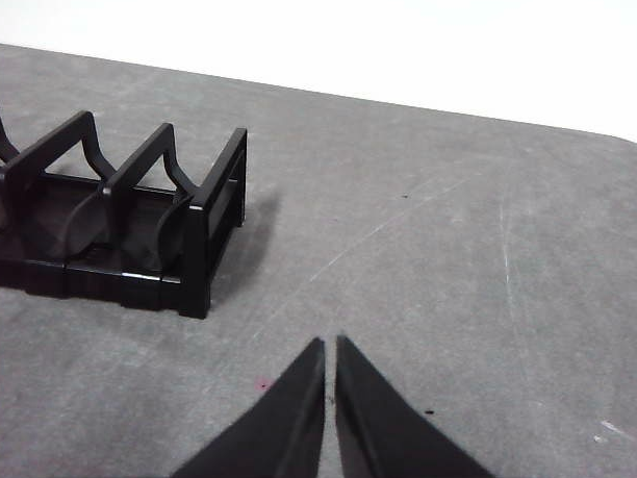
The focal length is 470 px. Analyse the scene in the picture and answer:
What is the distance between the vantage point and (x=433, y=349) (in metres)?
0.29

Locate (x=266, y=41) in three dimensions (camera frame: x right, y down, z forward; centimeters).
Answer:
(-7.3, -28.0, 66.8)

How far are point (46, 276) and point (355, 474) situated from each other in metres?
0.25

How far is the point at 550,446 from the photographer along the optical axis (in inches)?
9.49

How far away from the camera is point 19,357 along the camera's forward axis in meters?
0.25

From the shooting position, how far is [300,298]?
0.31 meters

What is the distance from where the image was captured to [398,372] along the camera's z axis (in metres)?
0.27

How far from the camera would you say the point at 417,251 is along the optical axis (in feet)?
1.23

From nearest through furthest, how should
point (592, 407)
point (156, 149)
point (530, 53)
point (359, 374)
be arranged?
1. point (359, 374)
2. point (592, 407)
3. point (156, 149)
4. point (530, 53)

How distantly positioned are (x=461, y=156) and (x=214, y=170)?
359 mm

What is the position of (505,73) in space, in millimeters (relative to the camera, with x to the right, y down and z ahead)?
(264, -234, 661)

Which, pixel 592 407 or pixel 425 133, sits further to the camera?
pixel 425 133

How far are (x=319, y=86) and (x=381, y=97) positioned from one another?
0.09 meters

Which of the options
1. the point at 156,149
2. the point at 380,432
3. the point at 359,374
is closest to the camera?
the point at 380,432

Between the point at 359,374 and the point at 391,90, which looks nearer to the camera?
the point at 359,374

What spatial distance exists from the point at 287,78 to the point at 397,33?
0.17m

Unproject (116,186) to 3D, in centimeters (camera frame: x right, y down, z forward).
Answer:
(-11.0, -2.8, 26.0)

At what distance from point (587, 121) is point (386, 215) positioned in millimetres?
454

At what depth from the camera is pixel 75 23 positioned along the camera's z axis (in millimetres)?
678

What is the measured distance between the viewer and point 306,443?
0.09 m

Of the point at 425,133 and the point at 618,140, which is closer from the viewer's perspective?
the point at 425,133

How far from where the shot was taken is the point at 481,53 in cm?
65.0

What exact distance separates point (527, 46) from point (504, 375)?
53.1 cm
